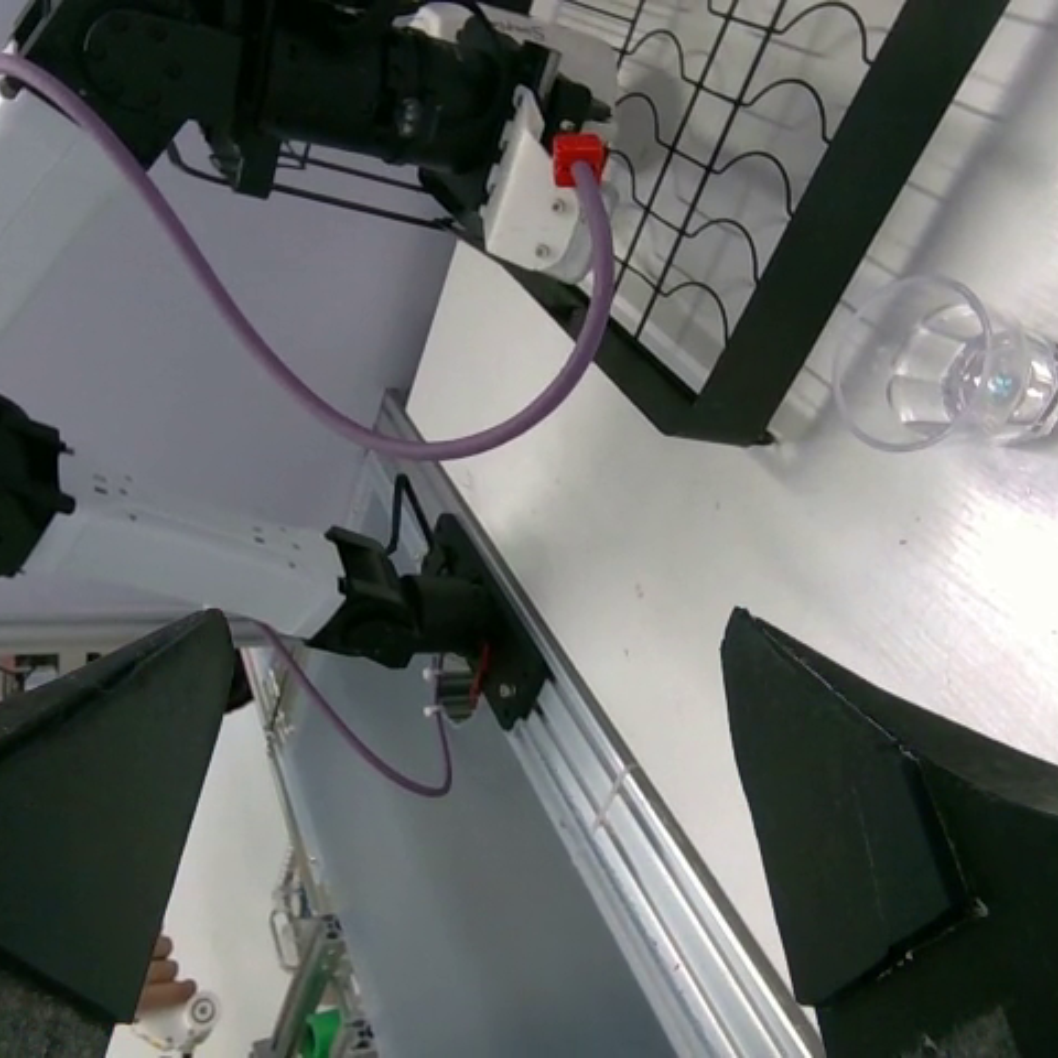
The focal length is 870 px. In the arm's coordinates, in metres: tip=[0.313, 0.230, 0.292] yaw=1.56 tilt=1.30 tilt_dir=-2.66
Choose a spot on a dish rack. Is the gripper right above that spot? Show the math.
Dish rack: at (779, 120)
Spot straight below the gripper: right of the picture
Error right in the picture ≈ -0.161 m
Error up in the picture ≈ 0.275 m
Picture right, in the arm's axes = (cos(yaw), sin(yaw)) = (cos(1.56), sin(1.56)) = (0.011, 1.000)
Picture up, in the arm's axes = (-sin(yaw), cos(yaw)) = (-1.000, 0.011)
Move = error right × picture right + error up × picture up = -0.161 × (0.011, 1.000) + 0.275 × (-1.000, 0.011) = (-0.277, -0.158) m
New position = tip + move = (0.313, 0.230) + (-0.277, -0.158) = (0.036, 0.072) m
Length of the move = √((-0.277)² + (-0.158)²) = 0.319 m
Lined up (within 0.02 m)? 0.319 ≥ 0.02, so no
